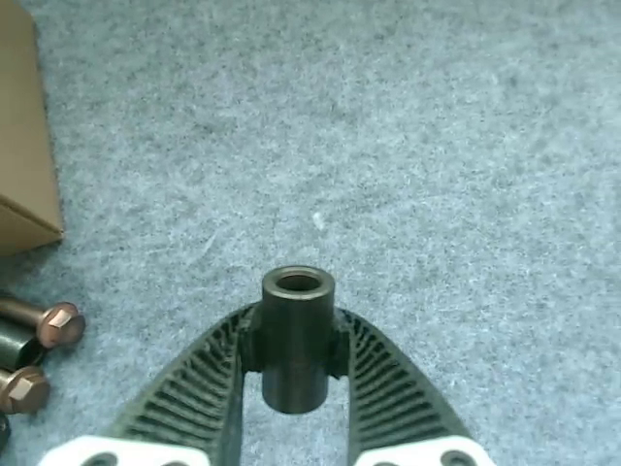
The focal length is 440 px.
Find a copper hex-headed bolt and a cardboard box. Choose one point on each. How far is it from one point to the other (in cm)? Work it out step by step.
Copper hex-headed bolt: pixel (24, 388), depth: about 18.1 cm
Cardboard box: pixel (31, 222), depth: about 19.4 cm
Offset in the image plane: about 6.9 cm
Depth offset = 19.4 - 18.1 = 1.3 cm
Straight-line distance = sqrt(offset in the image plane^2 + depth offset^2) = sqrt(6.9^2 + 1.3^2) = 7.0 cm
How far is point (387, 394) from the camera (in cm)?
9.0
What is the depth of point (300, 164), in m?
0.225
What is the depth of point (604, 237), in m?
0.207
